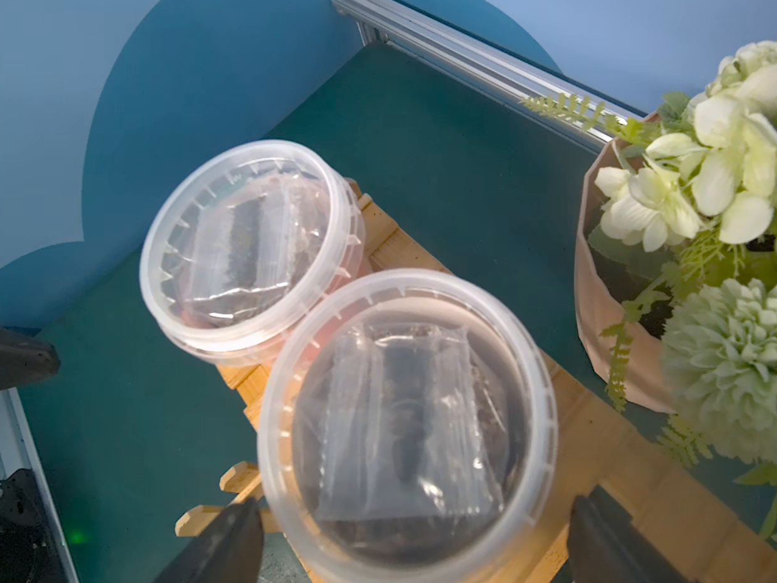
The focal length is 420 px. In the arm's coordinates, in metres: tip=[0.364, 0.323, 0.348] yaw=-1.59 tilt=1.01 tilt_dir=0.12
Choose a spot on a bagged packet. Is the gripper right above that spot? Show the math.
Bagged packet: at (404, 423)
Going straight down, the gripper lands at: (410, 529)
Offset right in the image ≈ 0.001 m
Offset up in the image ≈ 0.020 m
Image right, in the arm's axes = (cos(yaw), sin(yaw)) = (cos(-1.59), sin(-1.59)) = (-0.019, -1.000)
Image up, in the arm's axes = (-sin(yaw), cos(yaw)) = (1.000, -0.019)
Move = offset right × image right + offset up × image up = 0.001 × (-0.019, -1.000) + 0.020 × (1.000, -0.019) = (0.020, -0.001) m
Goal = tip + move = (0.364, 0.323) + (0.020, -0.001) = (0.384, 0.322) m
Length of the move = √(0.020² + (-0.001)²) = 0.02002 m
Lined up (within 0.02 m)? 0.02002 ≥ 0.02, so no
